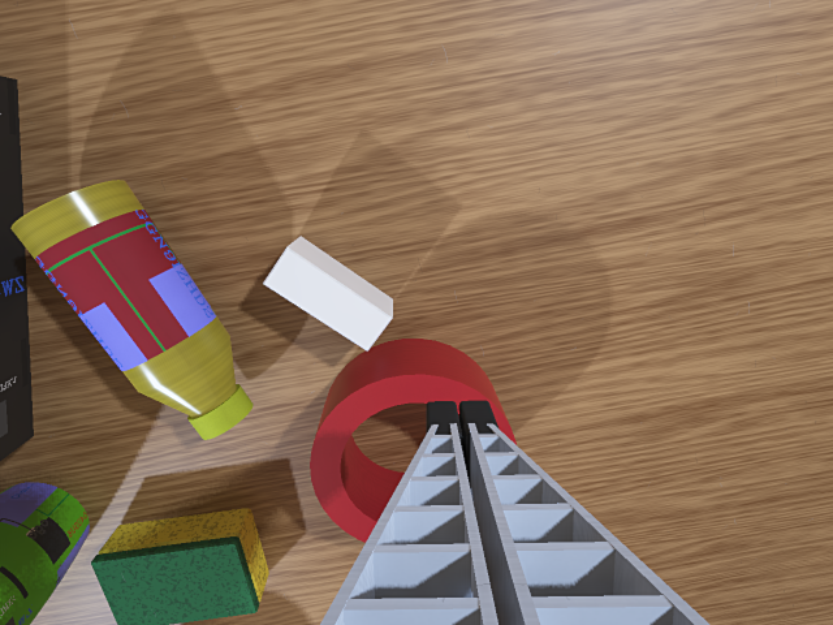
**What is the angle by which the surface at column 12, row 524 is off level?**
85°

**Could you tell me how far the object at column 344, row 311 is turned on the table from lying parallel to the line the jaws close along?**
38°

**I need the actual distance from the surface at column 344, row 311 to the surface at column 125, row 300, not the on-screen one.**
10 cm

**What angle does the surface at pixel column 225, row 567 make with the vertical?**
90°

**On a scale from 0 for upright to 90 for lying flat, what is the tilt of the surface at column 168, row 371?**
77°

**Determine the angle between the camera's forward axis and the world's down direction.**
18°

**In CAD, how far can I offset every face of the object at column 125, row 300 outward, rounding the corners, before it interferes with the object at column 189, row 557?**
7 cm

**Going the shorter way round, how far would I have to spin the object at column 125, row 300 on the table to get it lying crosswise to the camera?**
63°

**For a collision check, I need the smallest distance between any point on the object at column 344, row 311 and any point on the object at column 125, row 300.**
4 cm

